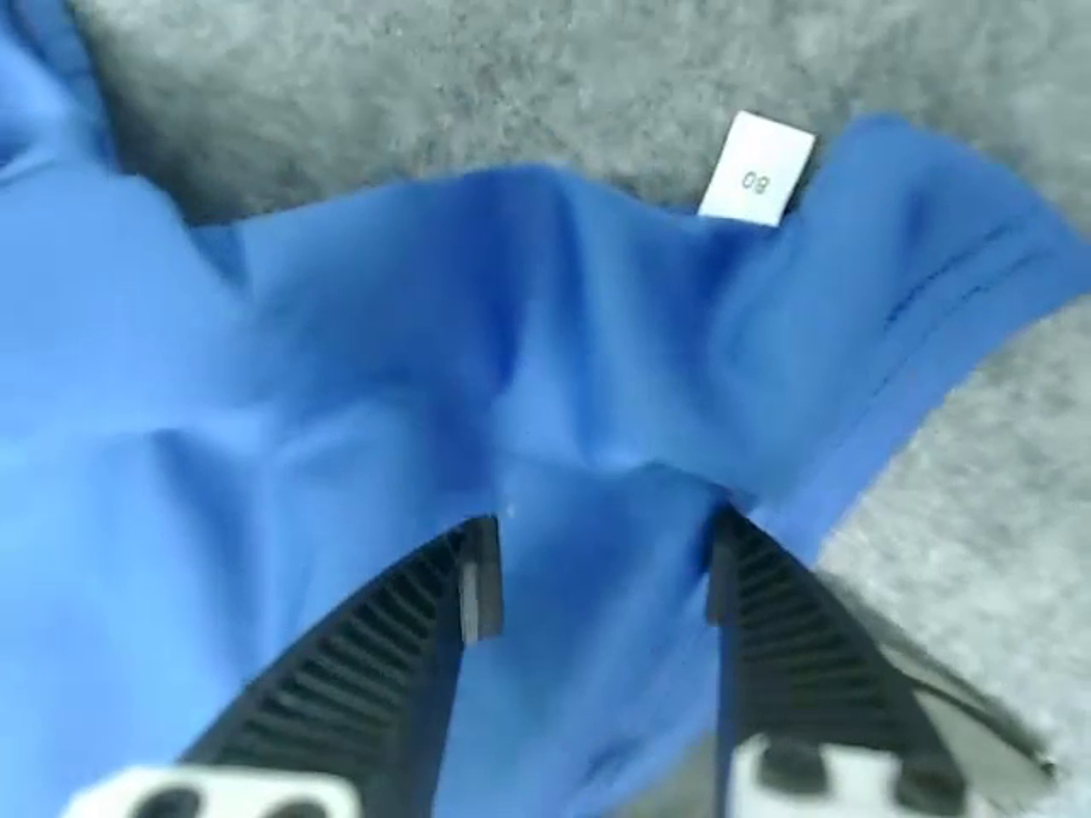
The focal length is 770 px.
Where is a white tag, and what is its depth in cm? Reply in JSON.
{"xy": [754, 171], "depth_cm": 12.7}
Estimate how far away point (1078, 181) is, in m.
0.13
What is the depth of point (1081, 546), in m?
0.15
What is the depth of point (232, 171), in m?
0.13
